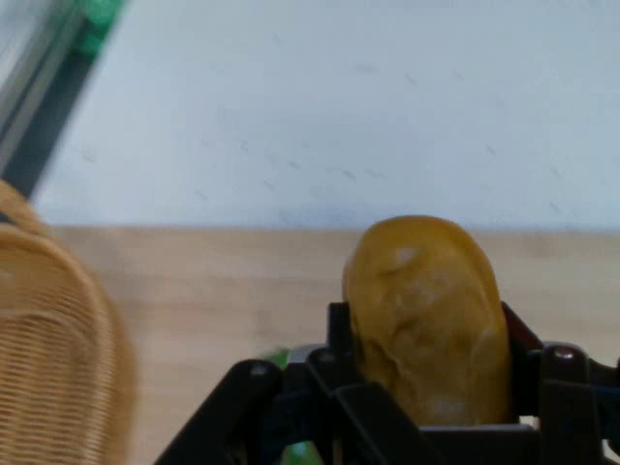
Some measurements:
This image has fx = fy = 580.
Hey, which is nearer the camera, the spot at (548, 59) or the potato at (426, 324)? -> potato at (426, 324)
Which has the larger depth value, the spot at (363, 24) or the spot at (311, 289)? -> spot at (363, 24)
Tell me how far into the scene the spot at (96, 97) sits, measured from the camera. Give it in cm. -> 62.8
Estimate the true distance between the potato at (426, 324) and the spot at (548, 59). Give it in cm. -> 45.2
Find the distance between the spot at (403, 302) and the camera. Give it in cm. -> 15.1
